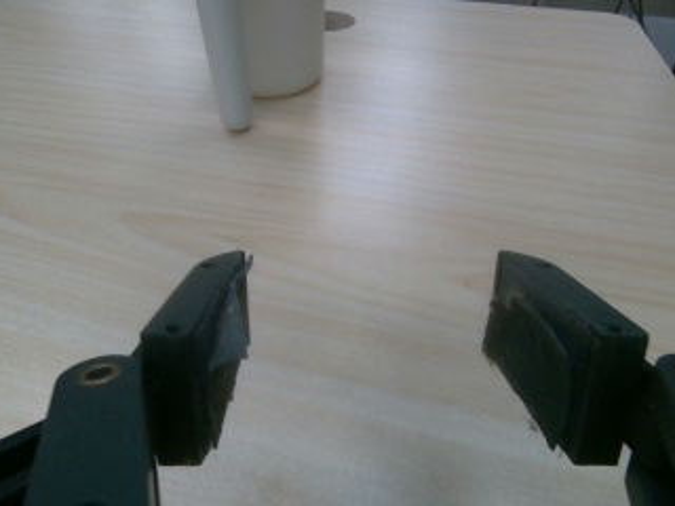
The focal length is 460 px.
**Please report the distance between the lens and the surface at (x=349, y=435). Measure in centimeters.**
~13 cm

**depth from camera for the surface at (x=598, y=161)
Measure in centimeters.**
~23 cm

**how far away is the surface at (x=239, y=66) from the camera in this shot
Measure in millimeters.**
~221 mm

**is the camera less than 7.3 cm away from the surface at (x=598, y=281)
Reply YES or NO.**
NO

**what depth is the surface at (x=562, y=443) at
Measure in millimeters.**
~72 mm

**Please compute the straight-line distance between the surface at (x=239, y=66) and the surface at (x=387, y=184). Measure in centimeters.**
~9 cm

